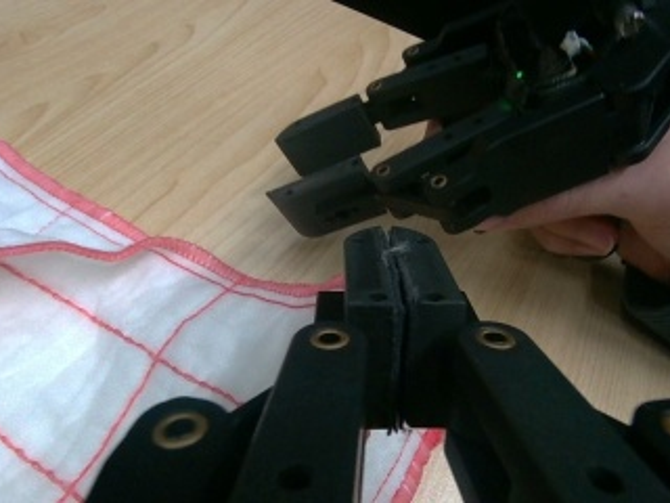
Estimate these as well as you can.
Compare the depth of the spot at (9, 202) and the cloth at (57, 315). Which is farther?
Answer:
The spot at (9, 202)
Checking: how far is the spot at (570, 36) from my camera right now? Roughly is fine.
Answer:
About 136 millimeters
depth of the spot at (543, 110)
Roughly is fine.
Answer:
About 129 millimeters
